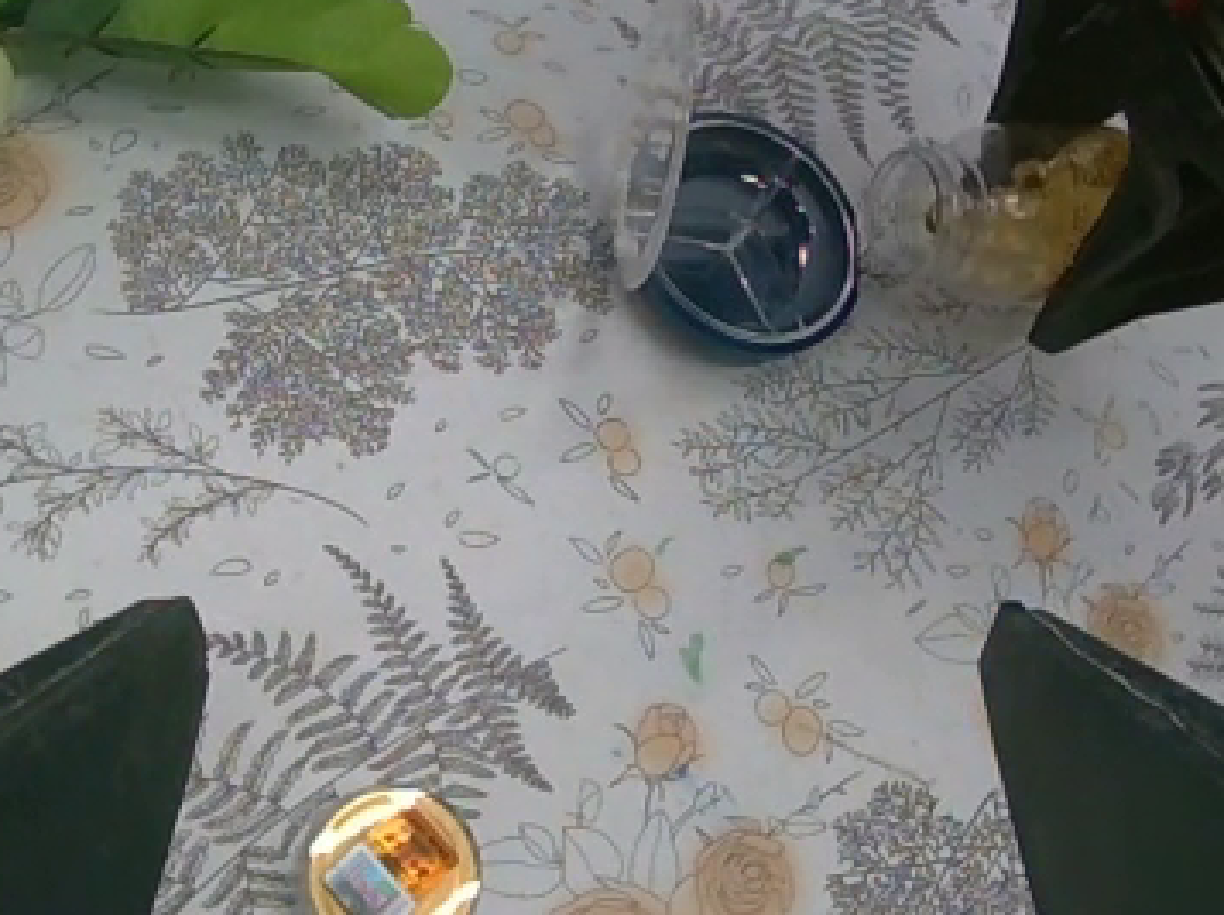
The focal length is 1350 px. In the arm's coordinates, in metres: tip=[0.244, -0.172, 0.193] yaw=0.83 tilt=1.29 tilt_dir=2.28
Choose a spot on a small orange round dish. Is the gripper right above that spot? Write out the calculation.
Small orange round dish: at (392, 875)
Going straight down, the gripper lands at: (319, 821)
Offset right in the image ≈ 0.016 m
Offset up in the image ≈ -0.011 m
Image right, in the arm's axes = (cos(yaw), sin(yaw)) = (cos(0.83), sin(0.83)) = (0.675, 0.738)
Image up, in the arm's axes = (-sin(yaw), cos(yaw)) = (-0.738, 0.675)
Move = offset right × image right + offset up × image up = 0.016 × (0.675, 0.738) + (-0.011) × (-0.738, 0.675) = (0.019, 0.004) m
Goal = tip + move = (0.244, -0.172) + (0.019, 0.004) = (0.263, -0.168) m
Length of the move = √(0.019² + 0.004²) = 0.019 m
Lined up (within 0.02 m)? 0.019 < 0.02, so yes
